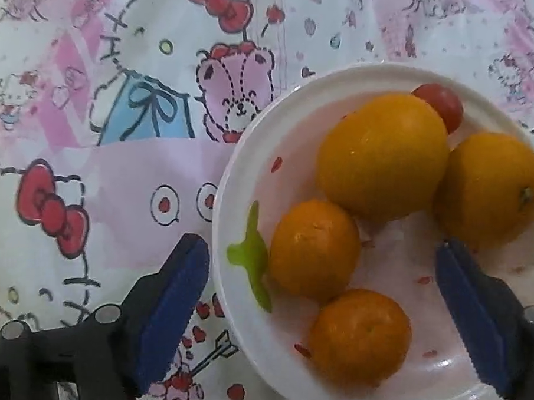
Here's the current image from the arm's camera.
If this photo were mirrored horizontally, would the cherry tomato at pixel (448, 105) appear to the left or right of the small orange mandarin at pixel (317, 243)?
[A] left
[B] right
[A] left
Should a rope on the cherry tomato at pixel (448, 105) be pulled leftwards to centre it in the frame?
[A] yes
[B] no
[A] yes
